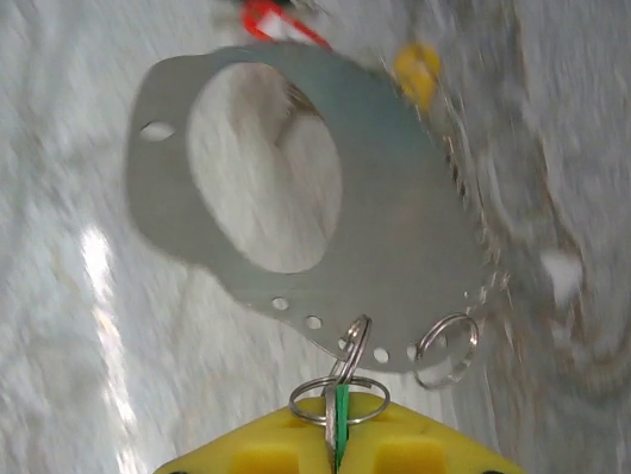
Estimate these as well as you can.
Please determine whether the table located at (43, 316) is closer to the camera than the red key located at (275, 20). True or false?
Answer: True.
